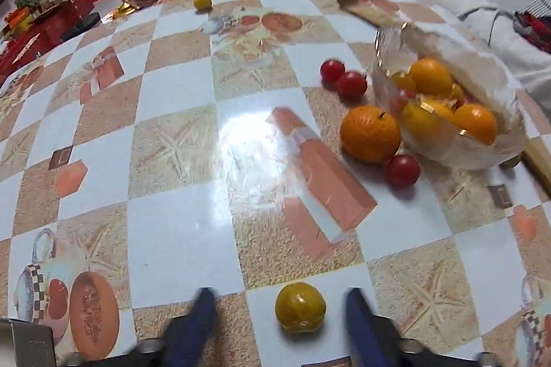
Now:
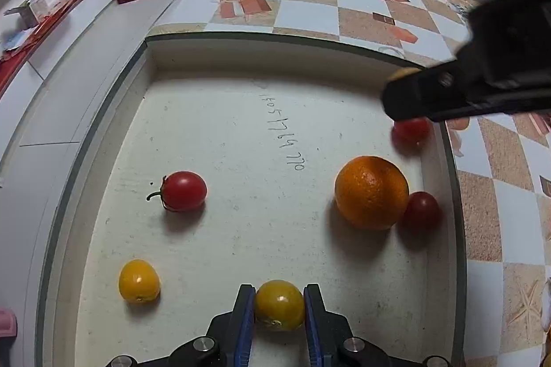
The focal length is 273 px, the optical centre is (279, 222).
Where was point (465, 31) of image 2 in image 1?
[203, 69]
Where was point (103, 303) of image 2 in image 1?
out of view
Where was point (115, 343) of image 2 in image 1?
out of view
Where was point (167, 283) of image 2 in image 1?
out of view
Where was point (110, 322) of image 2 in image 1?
out of view
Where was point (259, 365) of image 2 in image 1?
out of view
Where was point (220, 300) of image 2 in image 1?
out of view
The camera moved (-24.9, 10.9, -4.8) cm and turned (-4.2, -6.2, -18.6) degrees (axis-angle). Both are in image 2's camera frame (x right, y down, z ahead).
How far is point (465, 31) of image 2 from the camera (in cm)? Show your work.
In image 1: (203, 69)
Lens distortion: too large to triangulate
Depth by eye ≈ 23.6 cm
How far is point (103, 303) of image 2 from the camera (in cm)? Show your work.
In image 1: out of view, so can't triangulate
Depth by eye ≈ 12.8 cm
